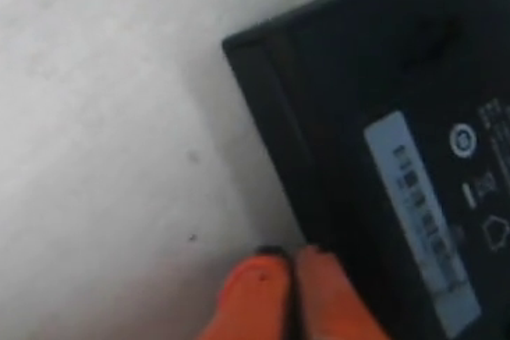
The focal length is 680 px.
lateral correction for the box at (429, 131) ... 2.3 cm right
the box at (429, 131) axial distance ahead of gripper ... 1.0 cm
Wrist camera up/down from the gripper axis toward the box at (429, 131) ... up
